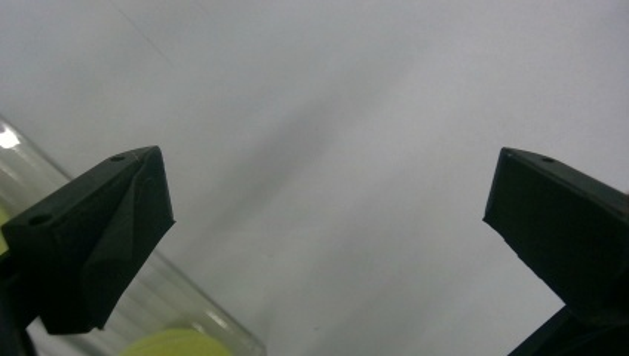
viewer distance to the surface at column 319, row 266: 7 inches
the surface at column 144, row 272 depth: 7 inches
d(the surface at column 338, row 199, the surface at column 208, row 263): 3 inches
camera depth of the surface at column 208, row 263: 7 inches
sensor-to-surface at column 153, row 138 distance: 6 inches
